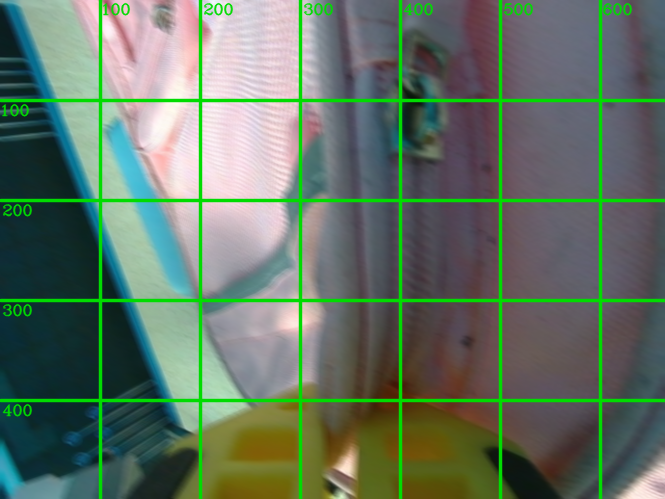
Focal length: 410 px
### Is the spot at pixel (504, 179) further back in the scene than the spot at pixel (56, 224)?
no

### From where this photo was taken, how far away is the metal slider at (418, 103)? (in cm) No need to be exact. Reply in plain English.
The depth is 7 cm.

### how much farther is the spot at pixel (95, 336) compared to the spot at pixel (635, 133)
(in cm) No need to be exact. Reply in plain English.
I'd say 57 cm.

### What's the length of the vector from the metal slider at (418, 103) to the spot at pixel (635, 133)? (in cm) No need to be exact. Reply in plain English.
4 cm

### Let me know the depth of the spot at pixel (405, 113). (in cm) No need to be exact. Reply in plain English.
The depth is 7 cm.

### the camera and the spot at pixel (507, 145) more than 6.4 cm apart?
yes

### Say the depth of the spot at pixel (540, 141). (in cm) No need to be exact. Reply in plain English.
I'd estimate 8 cm.

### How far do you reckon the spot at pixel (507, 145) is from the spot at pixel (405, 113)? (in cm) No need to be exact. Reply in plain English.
I get 3 cm.

